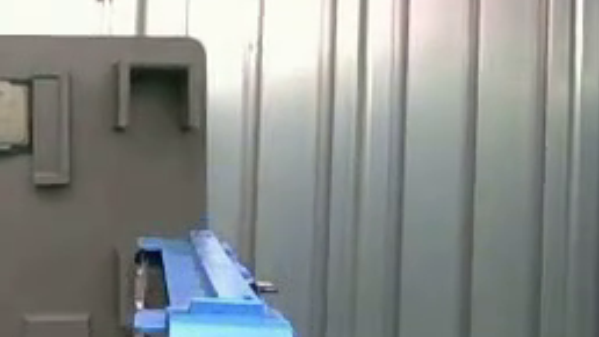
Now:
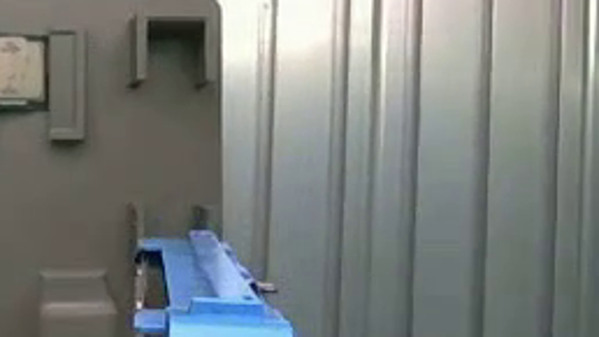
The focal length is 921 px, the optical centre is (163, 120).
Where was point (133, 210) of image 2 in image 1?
[116, 254]
